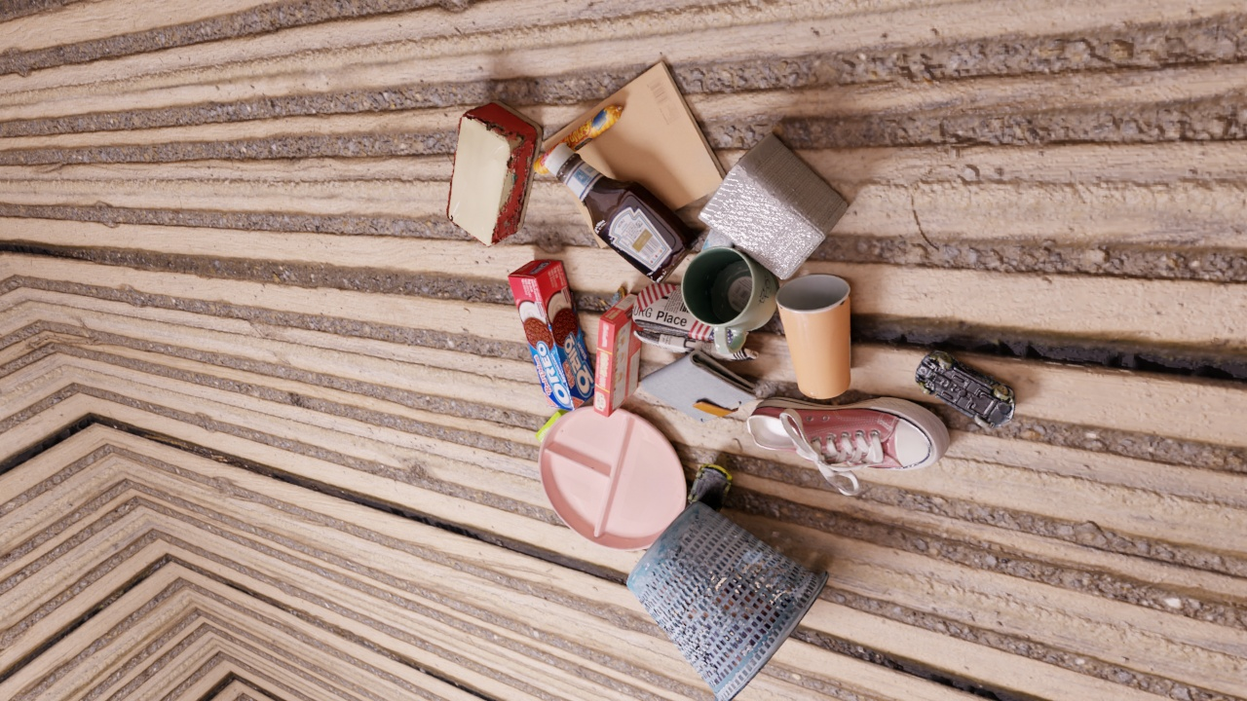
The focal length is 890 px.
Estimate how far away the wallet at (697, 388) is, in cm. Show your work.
Edge pixels: (639, 387), (756, 398)
True size ≈ 14.6 cm
Size in the image = √((756 - 639)² + (398 - 387)²) = 118 px
Depth = focal length × true size / size in the image = 890 × 14.6 / 118 = 110.1 cm
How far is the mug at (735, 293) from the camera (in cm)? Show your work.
Edge pixels: (695, 256), (760, 328)
True size ≈ 10.5 cm
Size in the image = √((760 - 695)² + (328 - 256)²) = 97 px
Depth = focal length × true size / size in the image = 890 × 10.5 / 97 = 96.3 cm
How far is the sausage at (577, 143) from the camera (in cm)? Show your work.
Edge pixels: (535, 172), (621, 106)
True size ≈ 12.7 cm
Size in the image = √((621 - 535)² + (172 - 106)²) = 108 px
Depth = focal length × true size / size in the image = 890 × 12.7 / 108 = 104.7 cm
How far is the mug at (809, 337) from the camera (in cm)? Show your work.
Edge pixels: (814, 274), (816, 399)
True size ≈ 13.8 cm
Size in the image = √((816 - 814)² + (399 - 274)²) = 125 px
Depth = focal length × true size / size in the image = 890 × 13.8 / 125 = 98.3 cm
